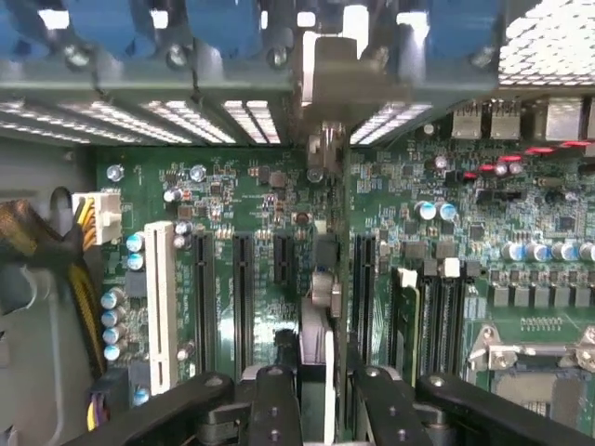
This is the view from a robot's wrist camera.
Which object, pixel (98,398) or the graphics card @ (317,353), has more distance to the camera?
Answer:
I think pixel (98,398).
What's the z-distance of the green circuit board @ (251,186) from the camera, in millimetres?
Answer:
It's 185 millimetres away.
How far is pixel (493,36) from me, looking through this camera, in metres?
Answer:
That's 0.067 metres.
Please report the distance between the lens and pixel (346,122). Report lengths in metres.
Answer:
About 0.113 metres from the camera.
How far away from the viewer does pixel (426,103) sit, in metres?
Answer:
It's 0.086 metres away.
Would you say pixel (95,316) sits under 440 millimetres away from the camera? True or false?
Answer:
True
